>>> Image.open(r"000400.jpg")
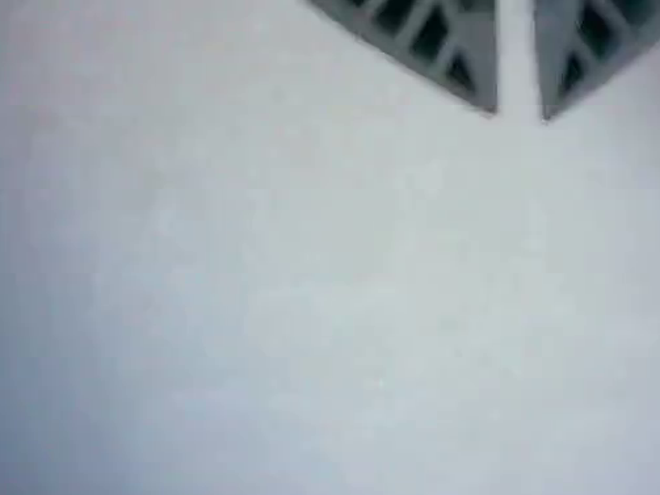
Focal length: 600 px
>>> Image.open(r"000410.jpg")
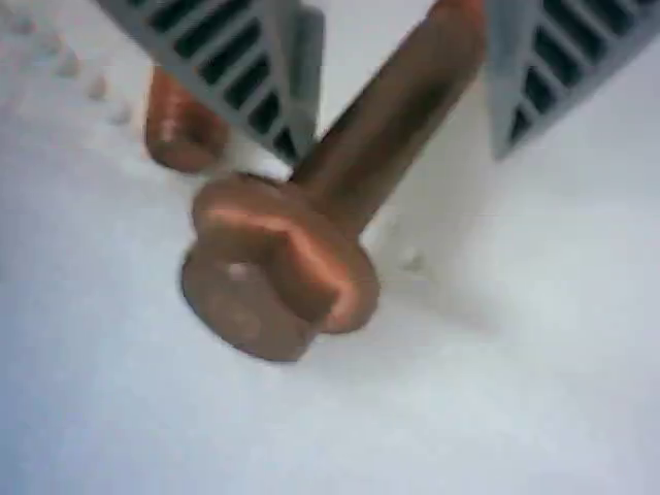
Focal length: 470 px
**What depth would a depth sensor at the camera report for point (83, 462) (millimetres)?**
150 mm.

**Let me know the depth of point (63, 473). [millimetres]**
151 mm.

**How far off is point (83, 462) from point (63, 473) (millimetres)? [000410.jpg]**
8 mm.

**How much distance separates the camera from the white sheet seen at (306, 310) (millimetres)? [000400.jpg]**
177 mm.

